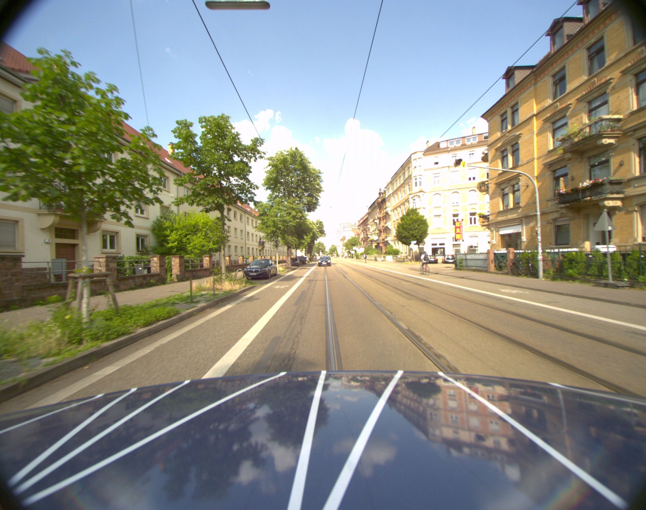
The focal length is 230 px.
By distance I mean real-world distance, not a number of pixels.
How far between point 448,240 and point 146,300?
42.5 meters

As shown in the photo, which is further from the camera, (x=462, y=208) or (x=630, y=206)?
(x=462, y=208)

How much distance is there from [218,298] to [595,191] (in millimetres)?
21487

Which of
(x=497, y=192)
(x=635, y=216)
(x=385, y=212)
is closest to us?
(x=635, y=216)

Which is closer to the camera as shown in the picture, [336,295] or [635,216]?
[336,295]

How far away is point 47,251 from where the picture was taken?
12185mm

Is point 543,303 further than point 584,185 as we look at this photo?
No

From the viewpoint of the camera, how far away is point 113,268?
948cm

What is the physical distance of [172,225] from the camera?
63.6 feet

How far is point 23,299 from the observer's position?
6673 mm

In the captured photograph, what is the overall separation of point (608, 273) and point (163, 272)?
786 inches

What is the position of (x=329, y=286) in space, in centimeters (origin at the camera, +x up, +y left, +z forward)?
(-162, -30, 1267)

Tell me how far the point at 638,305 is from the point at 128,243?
2638 cm

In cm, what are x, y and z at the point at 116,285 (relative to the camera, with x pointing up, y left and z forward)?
(-117, 876, 956)

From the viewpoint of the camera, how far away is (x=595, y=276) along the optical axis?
9631 millimetres

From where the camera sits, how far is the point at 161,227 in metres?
18.7

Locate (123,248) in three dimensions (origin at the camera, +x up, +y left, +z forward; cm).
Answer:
(69, 1485, 1676)

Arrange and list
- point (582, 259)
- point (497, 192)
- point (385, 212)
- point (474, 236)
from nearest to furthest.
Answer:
point (582, 259)
point (497, 192)
point (474, 236)
point (385, 212)

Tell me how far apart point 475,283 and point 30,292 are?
18373mm

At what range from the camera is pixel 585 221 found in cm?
1497

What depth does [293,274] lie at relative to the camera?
20672 millimetres

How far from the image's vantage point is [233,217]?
3701 cm

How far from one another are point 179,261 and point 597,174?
1062 inches
